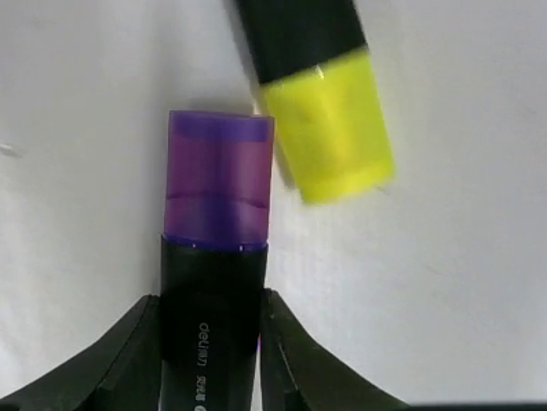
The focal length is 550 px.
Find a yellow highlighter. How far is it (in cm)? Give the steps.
Location: (306, 43)
Opposite edges: (253, 54), (360, 24)
Apparent size = √((360 - 253)² + (54 - 24)²) = 111 px
Actual size ≈ 2.5 cm
Depth = focal length × actual size / apparent size = 550 × 2.5 / 111 = 12.4 cm
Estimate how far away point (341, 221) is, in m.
0.152
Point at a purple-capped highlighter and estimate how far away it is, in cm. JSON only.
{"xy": [215, 243], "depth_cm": 12.7}
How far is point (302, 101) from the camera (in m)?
0.128
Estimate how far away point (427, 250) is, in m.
0.159
